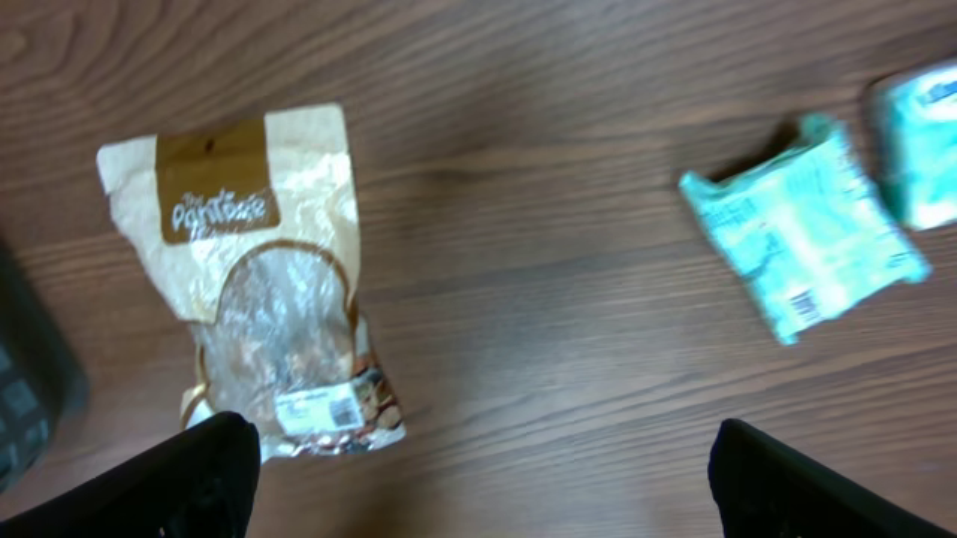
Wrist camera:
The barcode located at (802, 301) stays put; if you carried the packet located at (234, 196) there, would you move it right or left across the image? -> Right.
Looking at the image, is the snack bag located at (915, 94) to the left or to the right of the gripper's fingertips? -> Right.
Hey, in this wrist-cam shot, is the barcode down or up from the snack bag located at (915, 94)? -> Down.
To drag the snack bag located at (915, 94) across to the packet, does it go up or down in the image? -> Down.
